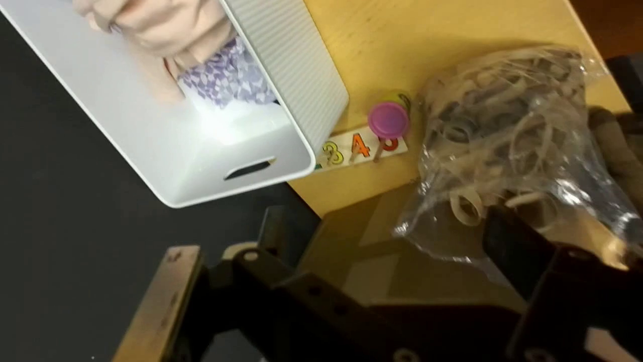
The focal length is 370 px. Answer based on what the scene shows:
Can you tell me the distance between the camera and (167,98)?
507 mm

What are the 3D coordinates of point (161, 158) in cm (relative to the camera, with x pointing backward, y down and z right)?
(-57.2, -3.6, -24.7)

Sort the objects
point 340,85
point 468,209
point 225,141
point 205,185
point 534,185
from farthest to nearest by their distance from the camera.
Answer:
point 225,141 → point 205,185 → point 340,85 → point 468,209 → point 534,185

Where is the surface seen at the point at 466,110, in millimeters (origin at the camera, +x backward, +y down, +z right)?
(-344, -66, 136)

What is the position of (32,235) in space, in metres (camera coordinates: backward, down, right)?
(-0.437, 0.063, -0.341)

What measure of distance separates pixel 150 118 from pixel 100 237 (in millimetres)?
190

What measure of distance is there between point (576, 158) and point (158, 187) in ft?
1.71

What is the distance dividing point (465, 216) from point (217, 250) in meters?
0.40

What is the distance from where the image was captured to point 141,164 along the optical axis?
541 millimetres

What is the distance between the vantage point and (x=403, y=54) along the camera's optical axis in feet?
1.48

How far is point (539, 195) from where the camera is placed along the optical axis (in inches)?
13.40

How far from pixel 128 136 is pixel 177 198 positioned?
114mm

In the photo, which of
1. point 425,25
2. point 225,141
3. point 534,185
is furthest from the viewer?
point 225,141

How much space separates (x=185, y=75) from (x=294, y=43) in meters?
0.26

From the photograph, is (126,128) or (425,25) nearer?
(425,25)

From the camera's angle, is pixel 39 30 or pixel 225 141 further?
pixel 225 141

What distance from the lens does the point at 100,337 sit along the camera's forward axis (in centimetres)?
46.2

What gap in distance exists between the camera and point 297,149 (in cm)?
49.6

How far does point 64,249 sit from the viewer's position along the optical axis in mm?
456

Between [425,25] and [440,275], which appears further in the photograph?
[425,25]

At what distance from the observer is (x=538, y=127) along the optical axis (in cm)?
29.8

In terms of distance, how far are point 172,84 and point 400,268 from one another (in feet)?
1.23

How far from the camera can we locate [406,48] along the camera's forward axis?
17.54 inches
